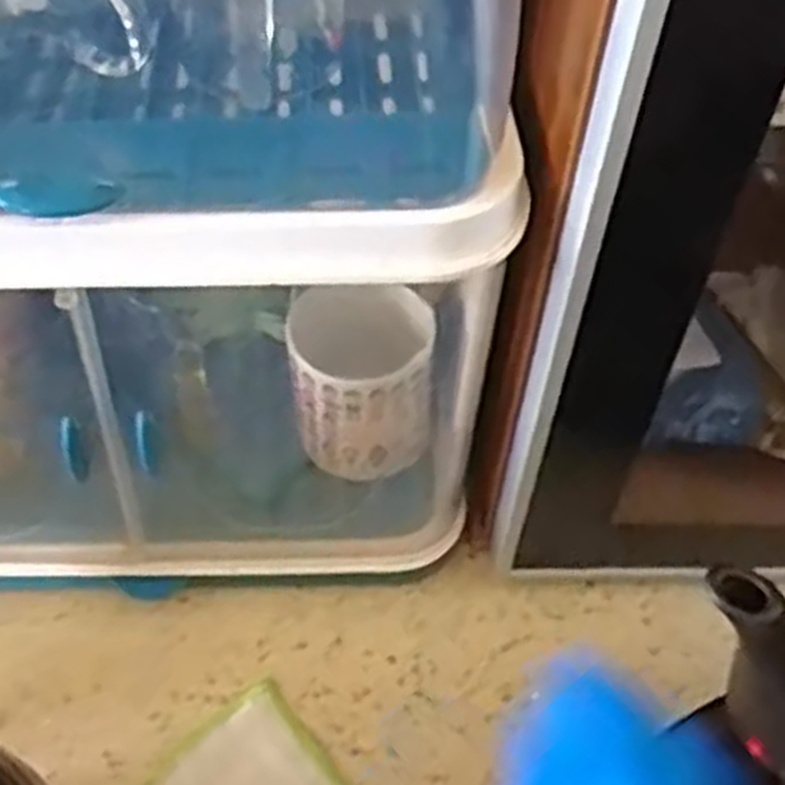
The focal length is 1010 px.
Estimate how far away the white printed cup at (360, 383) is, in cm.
58.9
